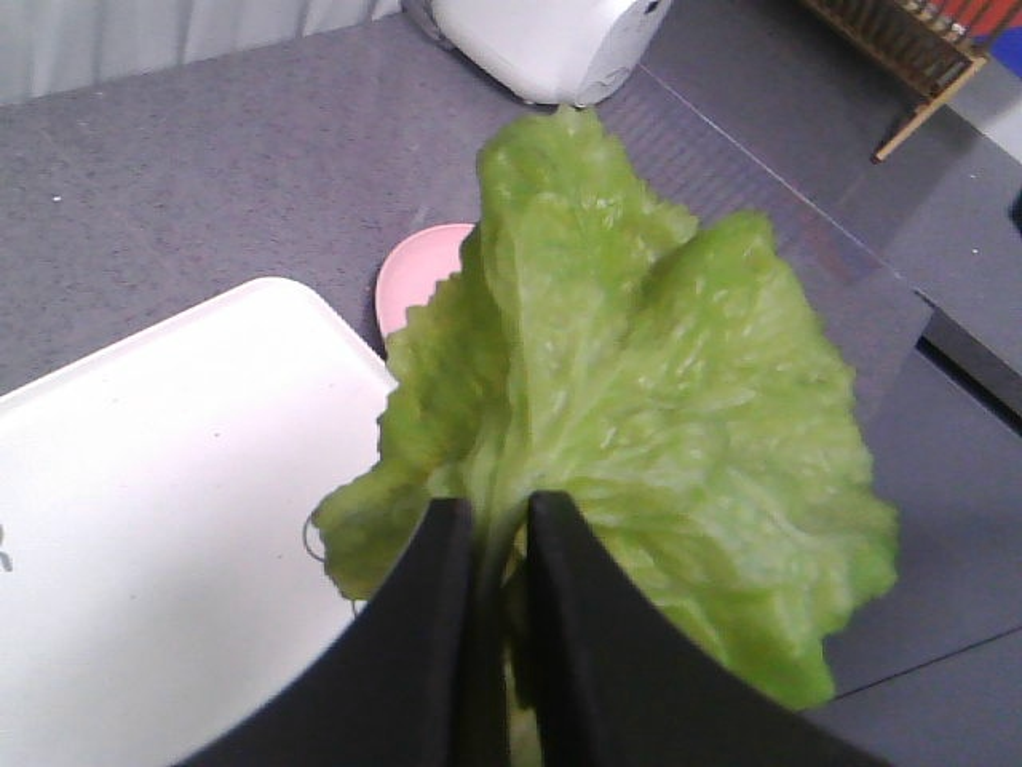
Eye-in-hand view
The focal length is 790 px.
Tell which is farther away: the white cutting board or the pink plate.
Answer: The pink plate
